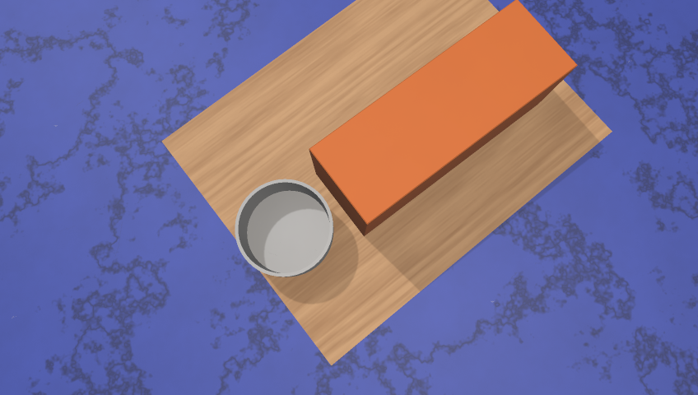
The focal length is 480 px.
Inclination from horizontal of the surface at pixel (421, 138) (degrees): 0
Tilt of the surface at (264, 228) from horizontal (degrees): 0
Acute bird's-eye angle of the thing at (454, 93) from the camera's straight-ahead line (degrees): 53
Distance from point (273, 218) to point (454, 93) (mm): 199
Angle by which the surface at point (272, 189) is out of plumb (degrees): 2
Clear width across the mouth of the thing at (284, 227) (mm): 80
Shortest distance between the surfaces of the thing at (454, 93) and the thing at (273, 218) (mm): 11
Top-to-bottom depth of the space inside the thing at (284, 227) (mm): 33
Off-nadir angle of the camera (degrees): 11
